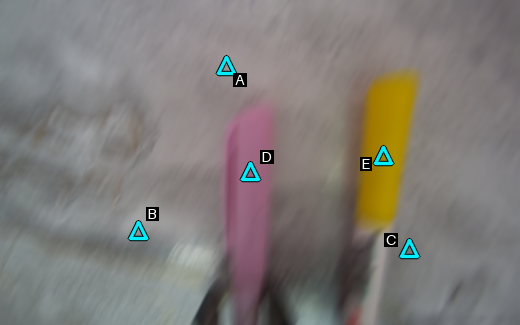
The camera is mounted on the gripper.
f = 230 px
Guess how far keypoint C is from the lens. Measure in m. 0.088 metres
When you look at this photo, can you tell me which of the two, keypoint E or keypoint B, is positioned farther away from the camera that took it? Keypoint B
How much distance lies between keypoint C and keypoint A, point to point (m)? 0.092 metres
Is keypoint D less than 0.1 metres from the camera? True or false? True
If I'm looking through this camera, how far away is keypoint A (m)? 0.079 metres
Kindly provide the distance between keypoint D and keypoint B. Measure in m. 0.059 metres
